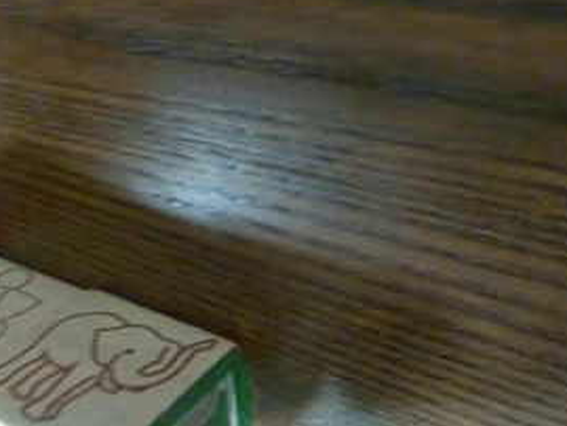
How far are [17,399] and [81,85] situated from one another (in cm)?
4.5

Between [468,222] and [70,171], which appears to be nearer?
[468,222]

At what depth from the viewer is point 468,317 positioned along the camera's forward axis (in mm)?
77

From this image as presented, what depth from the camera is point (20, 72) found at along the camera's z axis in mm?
104

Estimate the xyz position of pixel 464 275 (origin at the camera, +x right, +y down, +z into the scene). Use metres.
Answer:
(0.019, 0.007, 0.076)

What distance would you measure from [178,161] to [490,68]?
43mm

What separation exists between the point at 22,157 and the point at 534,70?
8.2 centimetres

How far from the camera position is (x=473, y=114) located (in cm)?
6.8

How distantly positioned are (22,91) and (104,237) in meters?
0.03

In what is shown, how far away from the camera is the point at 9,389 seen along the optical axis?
93mm

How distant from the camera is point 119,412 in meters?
0.09

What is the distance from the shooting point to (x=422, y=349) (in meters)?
0.08

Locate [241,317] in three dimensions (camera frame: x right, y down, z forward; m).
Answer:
(-0.006, 0.015, 0.099)

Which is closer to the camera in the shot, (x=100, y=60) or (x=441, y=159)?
(x=441, y=159)

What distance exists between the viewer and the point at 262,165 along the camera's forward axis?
0.09m

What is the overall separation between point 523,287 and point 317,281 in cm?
2.6

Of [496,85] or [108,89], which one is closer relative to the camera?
[496,85]

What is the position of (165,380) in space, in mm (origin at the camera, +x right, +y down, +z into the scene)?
(-16, 23, 93)

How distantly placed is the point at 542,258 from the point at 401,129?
0.02 m

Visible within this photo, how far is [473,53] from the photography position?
2.58 inches

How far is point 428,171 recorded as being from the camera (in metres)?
0.07
